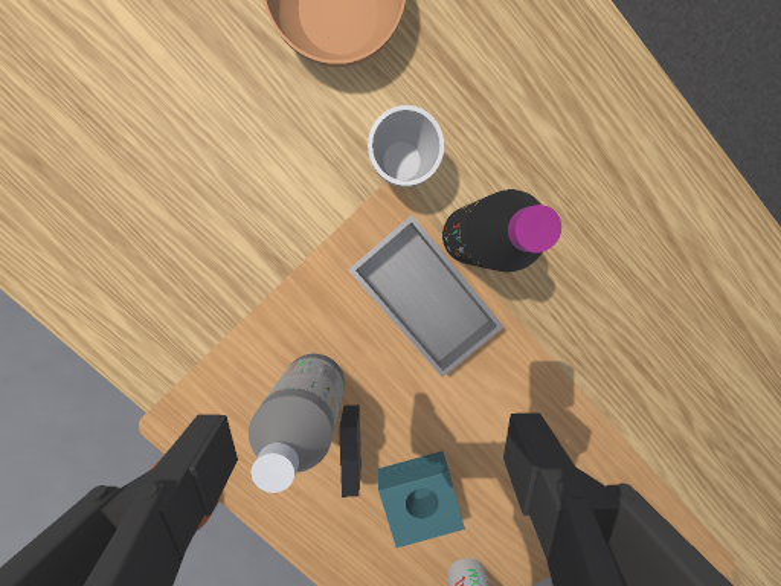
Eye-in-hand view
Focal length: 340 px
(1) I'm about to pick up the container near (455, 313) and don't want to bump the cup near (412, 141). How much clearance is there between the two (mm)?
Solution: 27
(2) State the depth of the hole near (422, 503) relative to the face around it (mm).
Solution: 31
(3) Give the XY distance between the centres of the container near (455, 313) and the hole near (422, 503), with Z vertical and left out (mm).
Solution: 229
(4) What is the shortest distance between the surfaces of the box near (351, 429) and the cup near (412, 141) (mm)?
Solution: 243
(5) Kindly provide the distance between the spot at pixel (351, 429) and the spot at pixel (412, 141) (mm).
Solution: 302
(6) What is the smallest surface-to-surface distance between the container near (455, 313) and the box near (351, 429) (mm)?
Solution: 98
